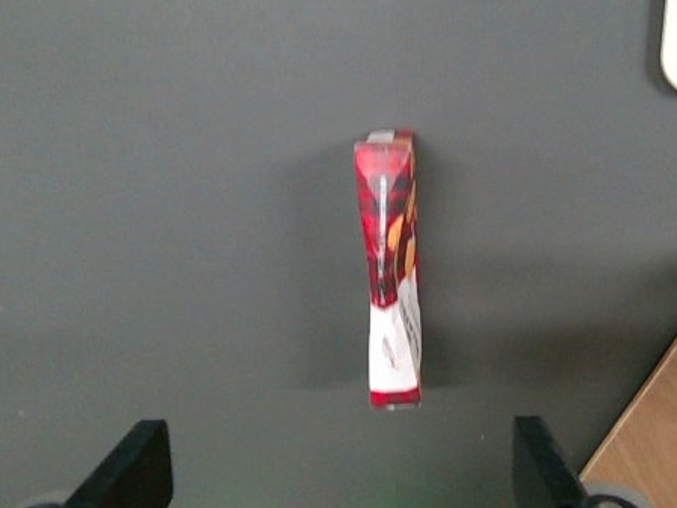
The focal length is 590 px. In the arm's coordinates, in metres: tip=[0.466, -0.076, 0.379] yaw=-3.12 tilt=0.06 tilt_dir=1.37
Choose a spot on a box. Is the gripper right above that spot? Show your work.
Box: pixel (392, 269)
Spot straight below the gripper: (366, 224)
Offset right in the picture ~ 0.018 m
Offset up in the picture ~ -0.034 m
Picture right, in the arm's axes = (cos(yaw), sin(yaw)) = (cos(-3.12), sin(-3.12)) = (-1.000, -0.022)
Picture up, in the arm's axes = (-sin(yaw), cos(yaw)) = (0.022, -1.000)
Move = offset right * picture right + offset up * picture up = 0.018 * (-1.000, -0.022) + (-0.034) * (0.022, -1.000) = (-0.019, 0.034) m
Goal = tip + move = (0.466, -0.076) + (-0.019, 0.034) = (0.447, -0.042) m
Length of the move = sqrt((-0.019)**2 + 0.034**2) = 0.039 m
Lined up (within 0.02 m)? 0.039 >= 0.02, so no
